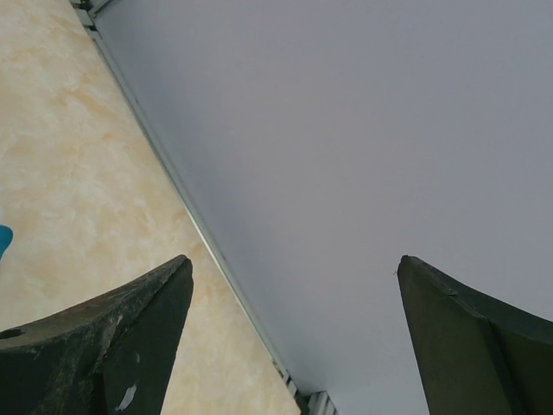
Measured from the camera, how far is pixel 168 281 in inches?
4.84

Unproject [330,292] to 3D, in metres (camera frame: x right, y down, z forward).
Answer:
(0.087, 0.135, 0.589)

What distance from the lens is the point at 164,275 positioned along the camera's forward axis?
12.1 cm

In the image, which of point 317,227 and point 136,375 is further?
point 317,227

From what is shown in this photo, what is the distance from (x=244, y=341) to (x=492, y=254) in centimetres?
36.6

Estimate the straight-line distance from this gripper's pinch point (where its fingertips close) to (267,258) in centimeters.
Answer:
46.3

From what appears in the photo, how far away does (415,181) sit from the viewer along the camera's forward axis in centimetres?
48.0

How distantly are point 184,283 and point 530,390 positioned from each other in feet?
0.363

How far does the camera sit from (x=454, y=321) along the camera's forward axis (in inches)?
3.64

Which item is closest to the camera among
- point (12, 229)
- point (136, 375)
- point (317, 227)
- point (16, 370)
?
point (16, 370)

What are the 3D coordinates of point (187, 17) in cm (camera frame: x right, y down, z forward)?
(-11.8, -25.5, 51.2)

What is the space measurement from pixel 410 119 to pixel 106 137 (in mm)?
370

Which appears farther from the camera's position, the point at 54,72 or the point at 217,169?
the point at 217,169

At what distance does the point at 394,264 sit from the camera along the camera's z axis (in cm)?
53.2

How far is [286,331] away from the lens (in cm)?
64.6

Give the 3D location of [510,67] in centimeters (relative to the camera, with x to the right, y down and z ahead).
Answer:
(26.3, -15.7, 39.7)

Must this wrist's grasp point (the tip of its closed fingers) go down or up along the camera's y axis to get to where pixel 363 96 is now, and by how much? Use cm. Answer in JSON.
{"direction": "up", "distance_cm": 16.2}

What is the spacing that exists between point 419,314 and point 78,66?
19.15 inches

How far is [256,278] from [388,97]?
1.163ft

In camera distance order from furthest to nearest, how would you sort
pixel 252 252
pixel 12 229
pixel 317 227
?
pixel 252 252 > pixel 317 227 > pixel 12 229

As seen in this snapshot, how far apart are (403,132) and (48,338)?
0.458 m

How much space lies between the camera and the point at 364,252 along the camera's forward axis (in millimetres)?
543

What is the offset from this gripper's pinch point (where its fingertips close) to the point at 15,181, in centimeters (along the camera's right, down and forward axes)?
(-24.4, -4.4, 20.8)

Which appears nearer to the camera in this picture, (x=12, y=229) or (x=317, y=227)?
(x=12, y=229)

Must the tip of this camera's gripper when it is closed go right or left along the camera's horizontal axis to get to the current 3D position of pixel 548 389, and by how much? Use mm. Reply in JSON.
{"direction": "right", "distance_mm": 36}

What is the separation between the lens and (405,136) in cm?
46.4

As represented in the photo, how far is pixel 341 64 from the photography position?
462mm
